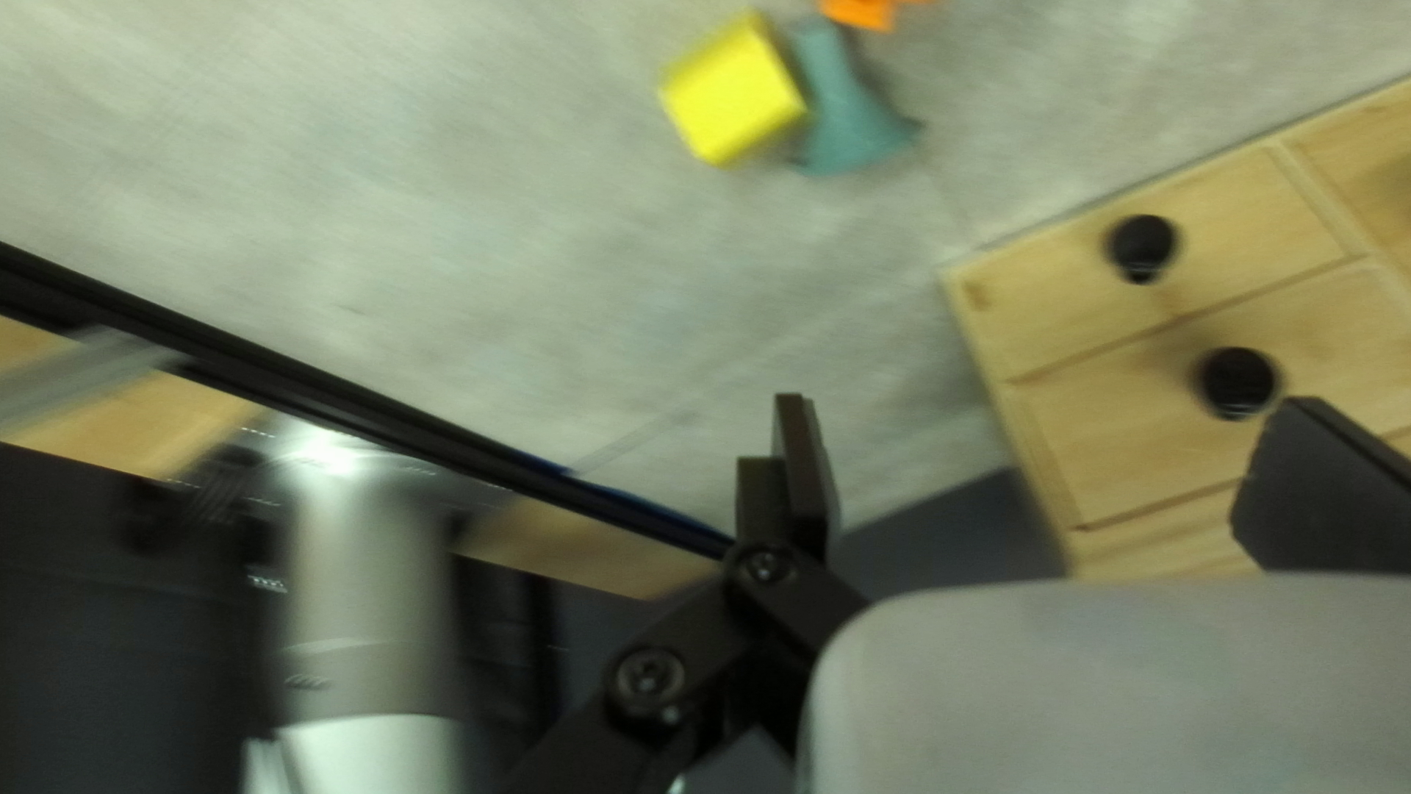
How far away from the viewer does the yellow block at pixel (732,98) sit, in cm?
26.8 centimetres.
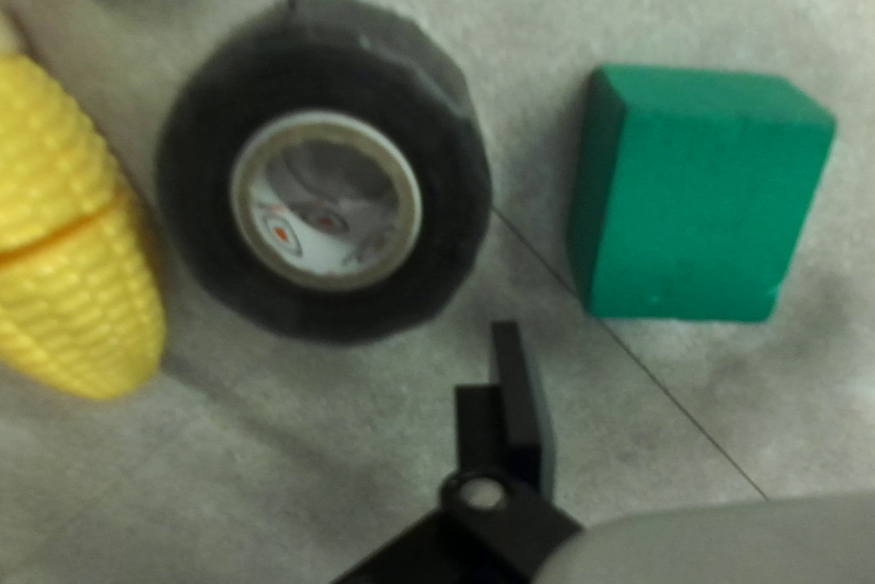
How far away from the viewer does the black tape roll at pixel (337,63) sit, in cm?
11.0 centimetres.
